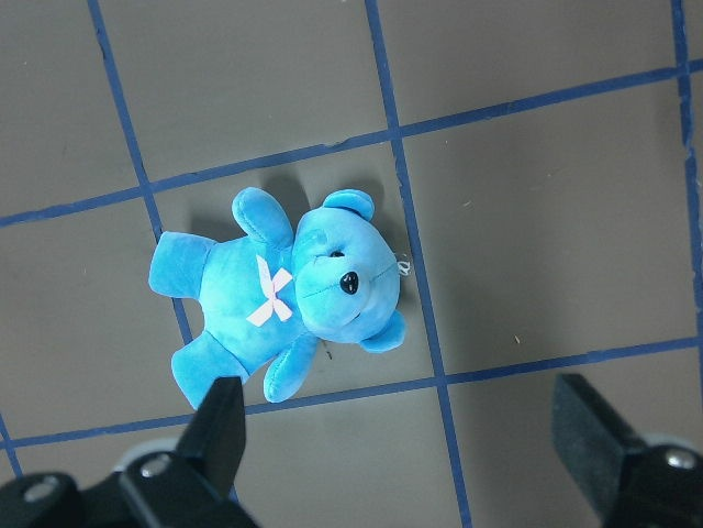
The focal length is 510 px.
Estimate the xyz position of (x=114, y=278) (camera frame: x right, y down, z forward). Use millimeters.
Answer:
(-235, 15, 495)

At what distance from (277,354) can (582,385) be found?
34.1cm

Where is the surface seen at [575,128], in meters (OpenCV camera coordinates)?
(0.187, -0.115, 0.433)

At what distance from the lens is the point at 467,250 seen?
1.498 feet

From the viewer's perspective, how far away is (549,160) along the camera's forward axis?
1.440 ft

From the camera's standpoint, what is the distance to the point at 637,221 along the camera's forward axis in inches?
17.33

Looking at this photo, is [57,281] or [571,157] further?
[57,281]

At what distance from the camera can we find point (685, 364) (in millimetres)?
454

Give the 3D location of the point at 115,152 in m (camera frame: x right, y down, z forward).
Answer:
(-0.225, -0.104, 0.476)

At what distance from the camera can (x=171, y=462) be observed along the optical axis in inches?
3.95

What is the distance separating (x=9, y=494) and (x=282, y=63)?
16.37 inches

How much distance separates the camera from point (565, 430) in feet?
0.438

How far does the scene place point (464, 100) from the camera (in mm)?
437

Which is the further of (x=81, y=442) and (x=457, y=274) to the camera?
(x=81, y=442)

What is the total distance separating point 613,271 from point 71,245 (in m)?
0.507

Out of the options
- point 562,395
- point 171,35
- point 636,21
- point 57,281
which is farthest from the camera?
point 57,281

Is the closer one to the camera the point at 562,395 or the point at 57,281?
the point at 562,395

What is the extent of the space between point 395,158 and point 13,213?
376mm

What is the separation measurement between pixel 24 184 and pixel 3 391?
0.217 meters

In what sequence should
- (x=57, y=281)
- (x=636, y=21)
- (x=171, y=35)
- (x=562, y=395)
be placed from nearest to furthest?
(x=562, y=395)
(x=636, y=21)
(x=171, y=35)
(x=57, y=281)

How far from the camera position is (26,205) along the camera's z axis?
49.3 cm

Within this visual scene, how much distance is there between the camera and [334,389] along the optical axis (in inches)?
19.23

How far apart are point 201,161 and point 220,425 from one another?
389mm
